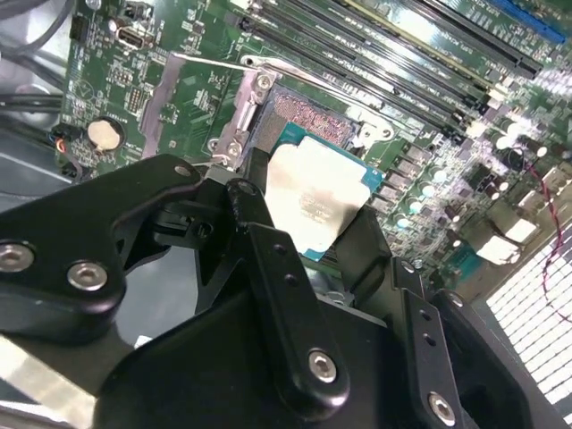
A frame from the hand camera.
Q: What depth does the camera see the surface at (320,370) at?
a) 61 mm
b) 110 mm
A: a
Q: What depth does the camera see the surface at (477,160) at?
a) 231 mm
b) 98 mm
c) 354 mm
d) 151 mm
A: a
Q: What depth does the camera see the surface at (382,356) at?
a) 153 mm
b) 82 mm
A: b
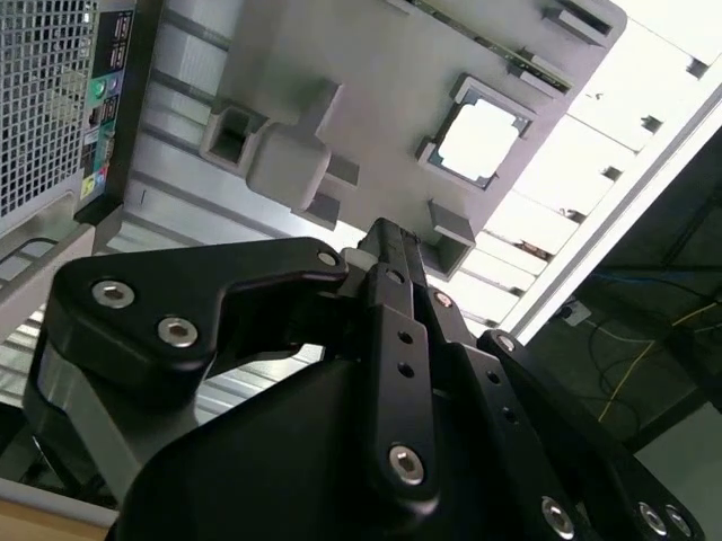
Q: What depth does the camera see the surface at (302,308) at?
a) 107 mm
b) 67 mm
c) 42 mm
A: a
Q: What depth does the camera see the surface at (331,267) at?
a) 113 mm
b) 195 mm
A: a
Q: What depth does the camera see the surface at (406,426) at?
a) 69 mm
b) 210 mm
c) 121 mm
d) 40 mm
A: a
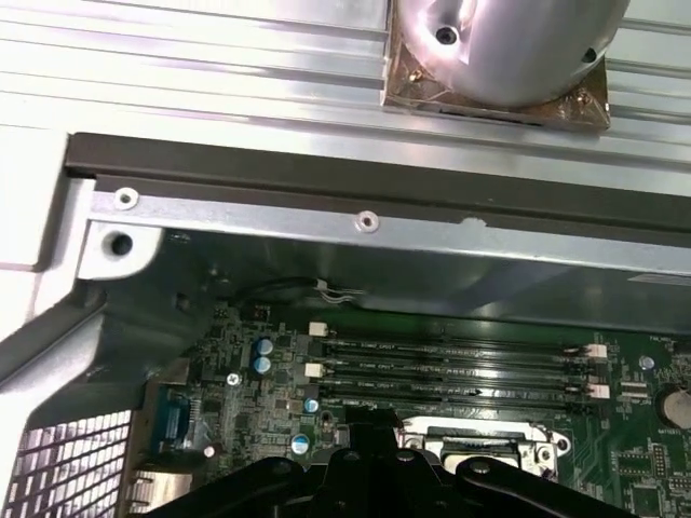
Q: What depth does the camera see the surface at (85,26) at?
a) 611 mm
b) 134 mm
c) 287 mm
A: c
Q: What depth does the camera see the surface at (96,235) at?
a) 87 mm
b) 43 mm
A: a
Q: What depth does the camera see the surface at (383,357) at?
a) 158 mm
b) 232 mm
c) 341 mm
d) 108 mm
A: b
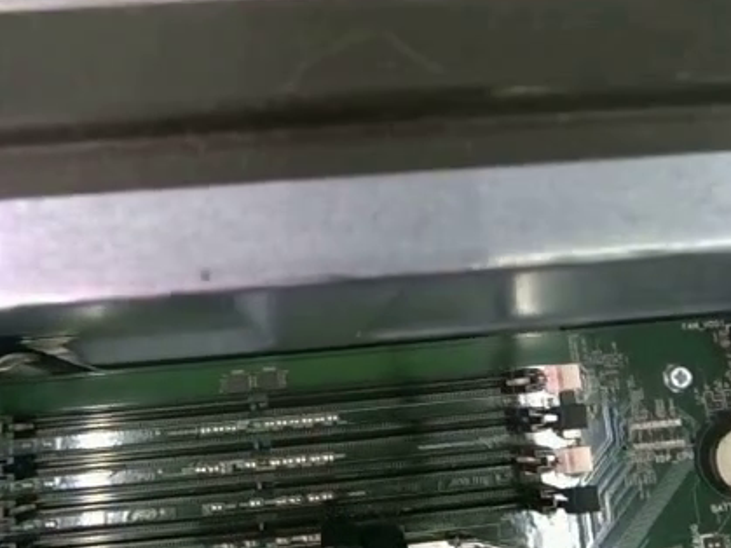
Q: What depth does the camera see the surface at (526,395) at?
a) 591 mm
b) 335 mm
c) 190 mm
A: c
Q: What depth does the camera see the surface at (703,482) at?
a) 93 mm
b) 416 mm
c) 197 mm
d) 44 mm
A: c
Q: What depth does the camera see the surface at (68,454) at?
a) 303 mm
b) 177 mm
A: b
